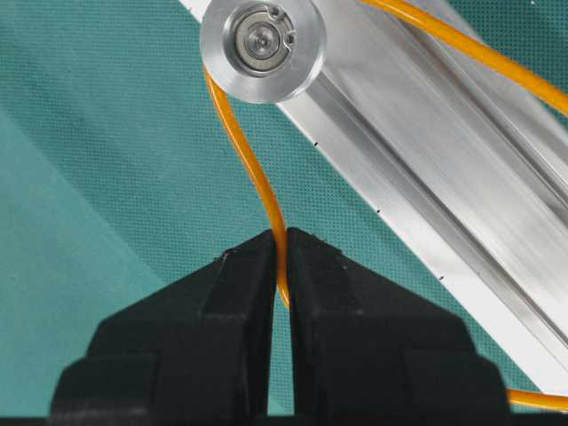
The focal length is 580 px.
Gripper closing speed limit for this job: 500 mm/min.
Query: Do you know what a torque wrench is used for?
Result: A torque wrench is used to tighten a bolt or nut to a set torque.
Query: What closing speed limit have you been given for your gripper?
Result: My gripper's closing speed limit is 500 mm/min.
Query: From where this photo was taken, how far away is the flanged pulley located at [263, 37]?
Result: around 0.151 m
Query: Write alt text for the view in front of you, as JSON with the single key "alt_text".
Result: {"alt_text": "Black gripper fingers at an orange cord beside a round metal wheel and a silver rail on a teal surface"}
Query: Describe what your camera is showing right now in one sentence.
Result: An orange cord runs from a round silver metal wheel, mounted by a metal rail, down between black gripper fingers, with a teal textured surface behind.
